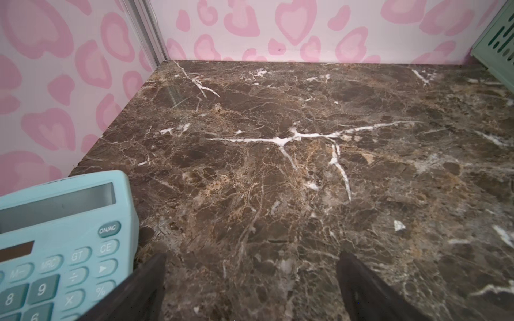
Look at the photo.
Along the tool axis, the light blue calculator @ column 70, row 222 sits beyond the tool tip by 4.7 cm.
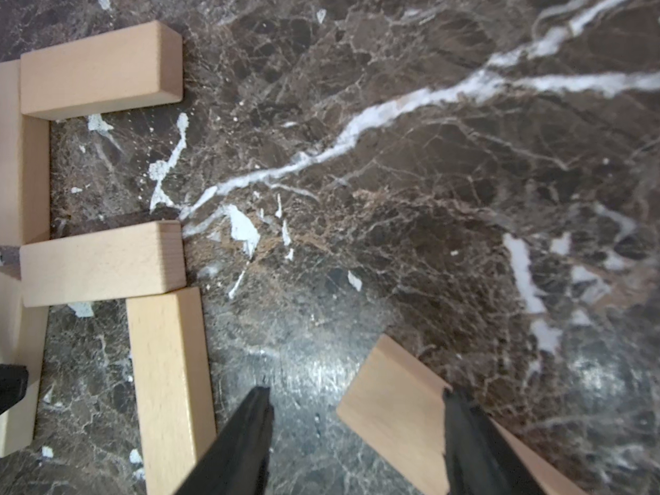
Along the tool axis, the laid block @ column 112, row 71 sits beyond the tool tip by 10.4 cm.
